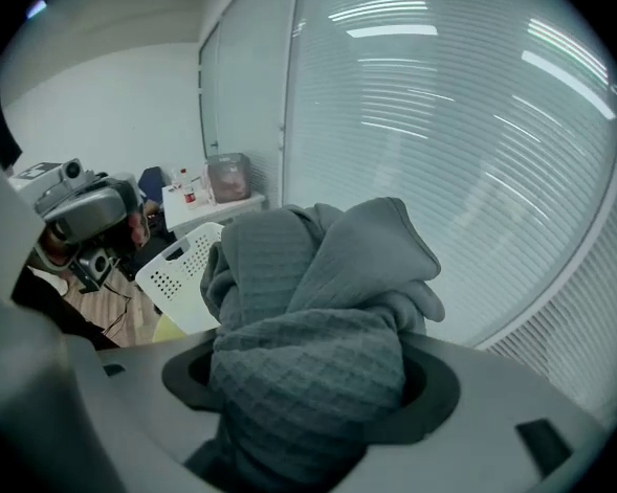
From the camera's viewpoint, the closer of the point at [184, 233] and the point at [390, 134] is the point at [390, 134].
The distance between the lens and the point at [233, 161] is 80 cm.
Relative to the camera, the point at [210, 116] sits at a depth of 126 cm.
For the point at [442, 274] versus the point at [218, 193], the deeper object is the point at [218, 193].
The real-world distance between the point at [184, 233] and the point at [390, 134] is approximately 107 cm.
